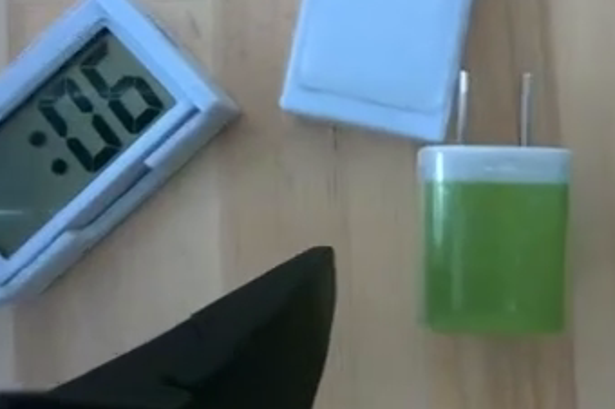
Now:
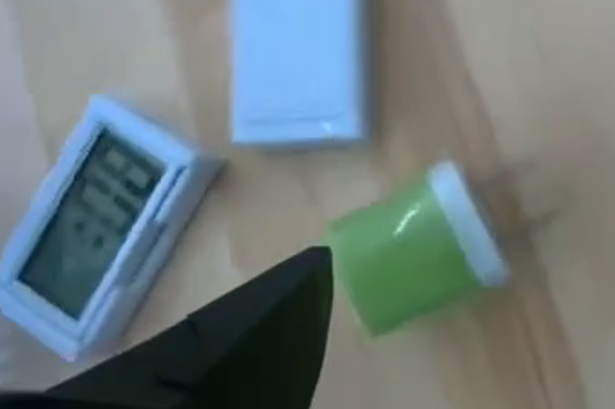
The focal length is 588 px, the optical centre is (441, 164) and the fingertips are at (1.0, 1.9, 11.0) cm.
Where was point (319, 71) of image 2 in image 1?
[403, 50]
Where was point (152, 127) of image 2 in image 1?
[167, 46]
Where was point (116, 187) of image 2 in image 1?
[100, 105]
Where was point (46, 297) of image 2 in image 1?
out of view
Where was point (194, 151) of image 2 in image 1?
[214, 93]
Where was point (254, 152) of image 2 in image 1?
[290, 119]
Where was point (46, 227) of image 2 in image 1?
out of view
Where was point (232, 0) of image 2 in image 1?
out of view
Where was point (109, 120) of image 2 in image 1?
[114, 20]
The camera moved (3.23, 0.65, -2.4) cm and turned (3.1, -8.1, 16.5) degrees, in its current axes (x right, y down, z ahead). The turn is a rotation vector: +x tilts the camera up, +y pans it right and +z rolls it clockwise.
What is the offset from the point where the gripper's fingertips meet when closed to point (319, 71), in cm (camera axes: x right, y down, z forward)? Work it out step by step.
Match in image 1: (403, 50)
Lens distortion: small
Without the rotation = (403, 50) rotated by (-3.1, 8.1, -16.5) degrees = (459, 86)
Shift in x = 459 − 319 = 140 px
Pixels from centre = 459 − 441 = 18 px
Depth = (focal length × move right − pixels from centre × move ahead) ÷ shift = (588 × 3.23 − 18 × (-2.4)) ÷ 140 = (1899.24 − (-43.2)) ÷ 140 = 1942.44 ÷ 140 = 13.9 cm
Right of the camera = (x − centre x) × depth ÷ focal length = (319 − 441) × 13.9 ÷ 588 = -2.9 cm
Down from the camera = (y − centre y) × depth ÷ focal length = (71 − 164) × 13.9 ÷ 588 = -2.2 cm
Offset = (right, down, depth) − fingertips = (-2.9, -2.2, 13.9) − (1.0, 1.9, 11.0) = (-3.9, -4.1, 2.9) cm
If I closed now, would that point be between the fingertips? no
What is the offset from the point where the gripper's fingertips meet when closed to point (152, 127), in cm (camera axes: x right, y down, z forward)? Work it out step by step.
Match in image 1: (167, 46)
Lens distortion: small
Without the rotation = (167, 46) rotated by (-3.1, 8.1, -16.5) degrees = (247, 150)
Shift in x = 247 − 152 = 95 px
Pixels from centre = 247 − 441 = -194 px
Depth = (focal length × move right − pixels from centre × move ahead) ÷ shift = (588 × 3.23 − (-194) × (-2.4)) ÷ 95 = (1899.24 − 465.6) ÷ 95 = 1433.64 ÷ 95 = 15.1 cm
Right of the camera = (x − centre x) × depth ÷ focal length = (152 − 441) × 15.1 ÷ 588 = -7.4 cm
Down from the camera = (y − centre y) × depth ÷ focal length = (127 − 164) × 15.1 ÷ 588 = -1.0 cm
Offset = (right, down, depth) − fingertips = (-7.4, -1.0, 15.1) − (1.0, 1.9, 11.0) = (-8.4, -2.9, 4.1) cm
If I closed now, would that point be between the fingertips? no
